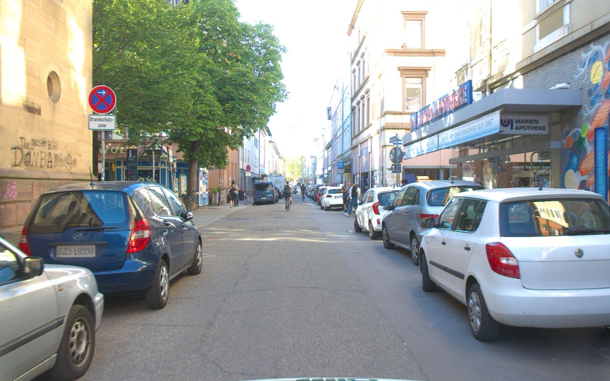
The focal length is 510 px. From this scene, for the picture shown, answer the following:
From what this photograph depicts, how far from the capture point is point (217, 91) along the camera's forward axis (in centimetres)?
2745

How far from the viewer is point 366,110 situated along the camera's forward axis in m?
41.7

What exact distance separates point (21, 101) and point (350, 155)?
43.4 meters

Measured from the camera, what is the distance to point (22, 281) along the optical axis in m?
3.46

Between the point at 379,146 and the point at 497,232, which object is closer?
the point at 497,232

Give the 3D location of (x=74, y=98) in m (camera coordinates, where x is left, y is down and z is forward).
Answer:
(6.52, -2.35, 14.22)

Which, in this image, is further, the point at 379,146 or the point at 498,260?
the point at 379,146

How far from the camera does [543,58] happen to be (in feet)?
39.2

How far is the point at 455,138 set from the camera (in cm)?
1372

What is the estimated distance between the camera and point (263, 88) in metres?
27.8

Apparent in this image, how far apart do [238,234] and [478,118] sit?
27.3 feet

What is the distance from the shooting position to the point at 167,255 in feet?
22.5

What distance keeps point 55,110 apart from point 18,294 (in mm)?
11021

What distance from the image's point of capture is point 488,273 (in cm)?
509

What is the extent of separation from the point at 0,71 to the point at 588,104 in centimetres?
1201

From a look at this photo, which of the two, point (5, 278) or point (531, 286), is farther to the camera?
point (531, 286)

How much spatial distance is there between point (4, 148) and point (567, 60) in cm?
1215

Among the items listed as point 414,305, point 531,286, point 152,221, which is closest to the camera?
point 531,286

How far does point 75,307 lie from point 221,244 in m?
9.75

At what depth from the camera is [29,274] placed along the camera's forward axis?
352 cm

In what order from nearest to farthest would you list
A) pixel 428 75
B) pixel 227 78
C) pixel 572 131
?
pixel 572 131
pixel 227 78
pixel 428 75

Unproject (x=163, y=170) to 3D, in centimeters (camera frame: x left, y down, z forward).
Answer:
(915, -98, 3201)

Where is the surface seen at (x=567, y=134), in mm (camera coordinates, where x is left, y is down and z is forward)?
(-5579, -1102, 11122)
